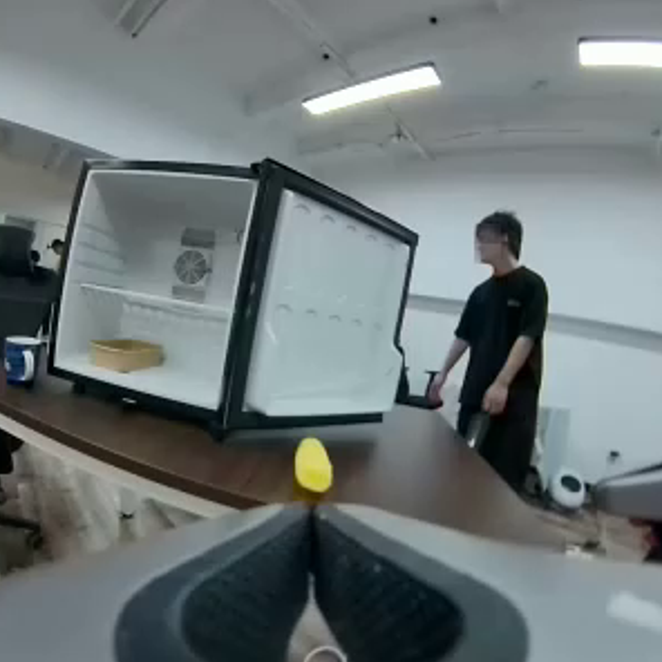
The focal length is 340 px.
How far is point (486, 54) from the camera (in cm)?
196.1
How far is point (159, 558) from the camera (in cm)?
7.0
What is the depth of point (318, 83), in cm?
285.2
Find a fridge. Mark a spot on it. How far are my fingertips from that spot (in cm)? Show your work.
Where the fingertips would meet: at (321, 492), depth ~ 11.0 cm
Fridge: at (265, 282), depth ~ 54.6 cm
Ahead = object depth - fingertip depth = 54.6 - 11.0 = 43.6 cm
Right of the fingertips ~ -6.2 cm
Down from the fingertips ~ -14.4 cm
Distance = sqrt(ahead**2 + right**2 + down**2) = sqrt(43.6**2 + (-6.2)**2 + (-14.4)**2) = 46.3 cm
